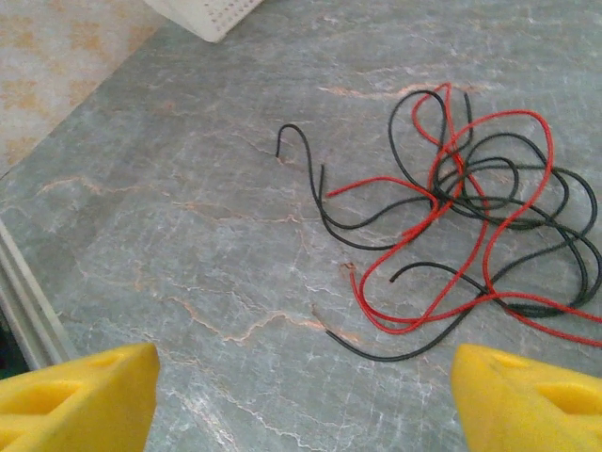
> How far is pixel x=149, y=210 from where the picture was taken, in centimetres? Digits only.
42.6
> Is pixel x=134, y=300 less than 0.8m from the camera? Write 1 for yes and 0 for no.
1
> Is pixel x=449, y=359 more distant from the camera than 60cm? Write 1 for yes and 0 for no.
0
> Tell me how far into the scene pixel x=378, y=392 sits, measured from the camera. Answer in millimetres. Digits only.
270
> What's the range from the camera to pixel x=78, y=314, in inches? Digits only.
15.4
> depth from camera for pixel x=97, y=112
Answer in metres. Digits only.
0.550
